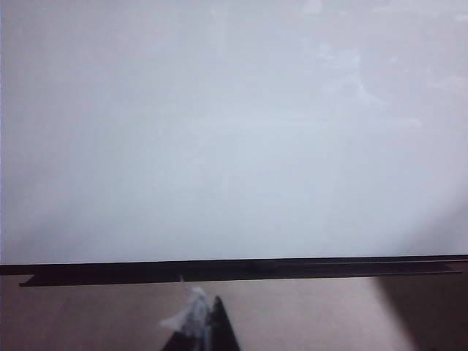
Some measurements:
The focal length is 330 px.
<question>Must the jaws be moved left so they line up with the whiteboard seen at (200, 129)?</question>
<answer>Yes.</answer>
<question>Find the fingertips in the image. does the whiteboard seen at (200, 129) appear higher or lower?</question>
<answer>Higher.</answer>
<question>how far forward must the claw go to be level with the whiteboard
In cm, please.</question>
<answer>Roughly 31.7 centimeters.</answer>
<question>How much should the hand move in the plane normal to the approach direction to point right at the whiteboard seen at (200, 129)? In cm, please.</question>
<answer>Left by 4.2 centimeters; down by 6.7 centimeters.</answer>
